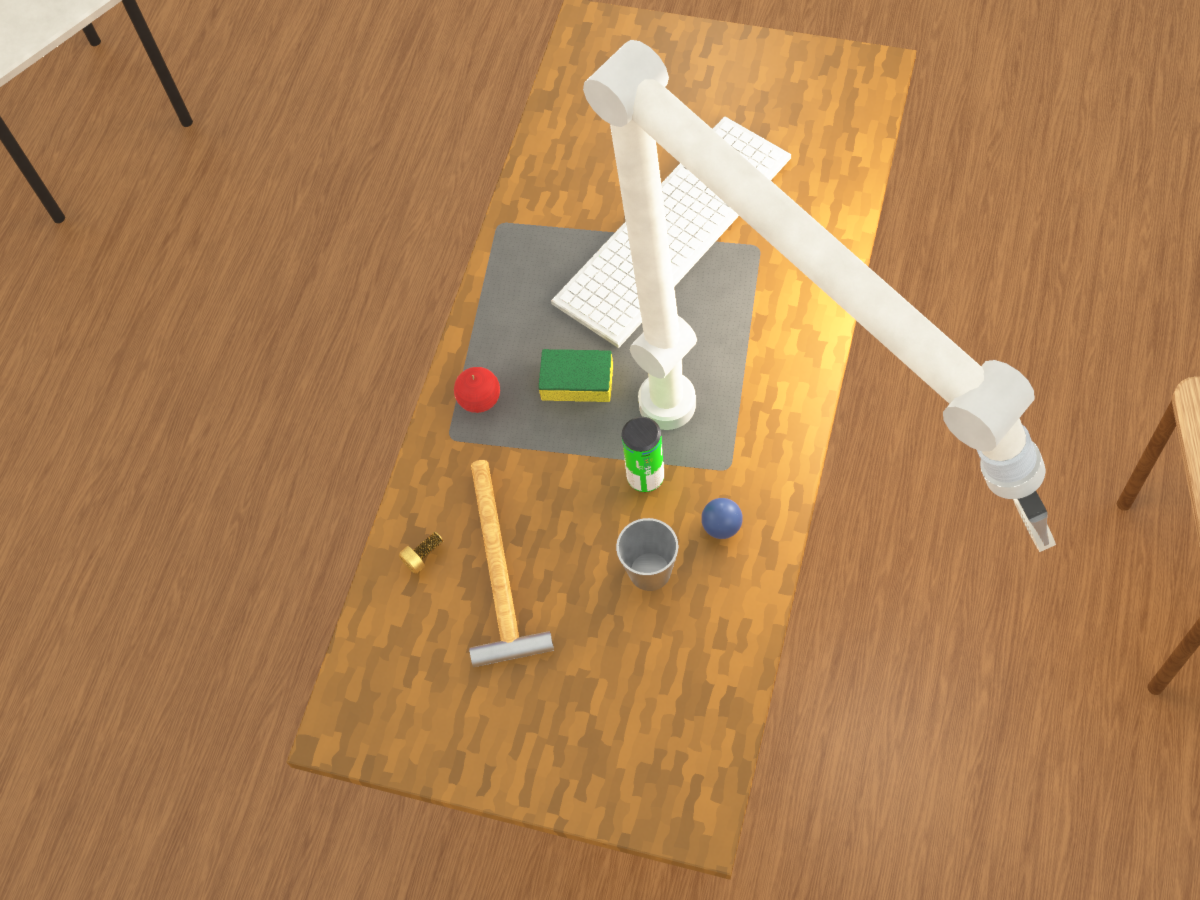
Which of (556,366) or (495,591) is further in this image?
(556,366)

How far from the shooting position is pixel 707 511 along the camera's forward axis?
81.64 inches

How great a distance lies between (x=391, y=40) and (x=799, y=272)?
1.80 m

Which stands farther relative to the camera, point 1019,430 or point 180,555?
point 180,555

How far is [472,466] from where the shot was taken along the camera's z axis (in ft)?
7.10

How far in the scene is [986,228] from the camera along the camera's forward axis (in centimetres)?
334.6

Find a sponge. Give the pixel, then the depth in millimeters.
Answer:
[576,375], 2200 millimeters

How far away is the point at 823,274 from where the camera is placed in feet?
5.06

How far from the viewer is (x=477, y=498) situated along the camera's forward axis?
7.025 ft

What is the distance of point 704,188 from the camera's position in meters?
2.36

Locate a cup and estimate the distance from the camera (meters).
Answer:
(648, 552), 2.099 meters

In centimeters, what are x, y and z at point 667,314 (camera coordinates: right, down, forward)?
(8.7, -17.5, 195.8)

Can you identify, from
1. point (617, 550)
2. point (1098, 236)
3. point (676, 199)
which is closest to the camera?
point (617, 550)

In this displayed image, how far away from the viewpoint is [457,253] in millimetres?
3417

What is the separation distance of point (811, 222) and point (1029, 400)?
0.926ft

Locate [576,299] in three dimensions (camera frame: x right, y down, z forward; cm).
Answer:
(-3.5, -22.6, 228.5)

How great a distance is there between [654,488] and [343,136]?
5.886 feet

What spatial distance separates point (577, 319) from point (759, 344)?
274 millimetres

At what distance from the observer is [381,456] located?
10.475 ft
